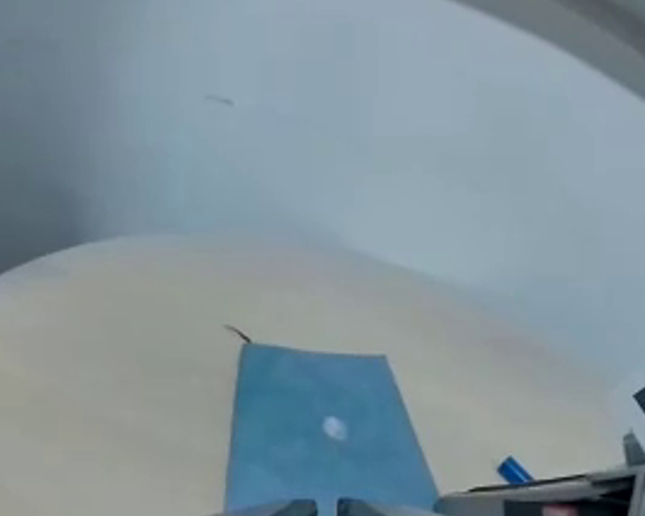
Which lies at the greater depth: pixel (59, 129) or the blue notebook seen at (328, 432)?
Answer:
Pixel (59, 129)
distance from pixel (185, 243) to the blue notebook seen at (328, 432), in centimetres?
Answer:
44.9 centimetres
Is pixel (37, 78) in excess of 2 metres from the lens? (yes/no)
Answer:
No
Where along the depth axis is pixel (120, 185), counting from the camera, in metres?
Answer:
0.911 metres
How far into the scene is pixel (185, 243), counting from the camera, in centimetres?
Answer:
60.6 centimetres
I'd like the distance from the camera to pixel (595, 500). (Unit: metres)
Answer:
0.106 metres
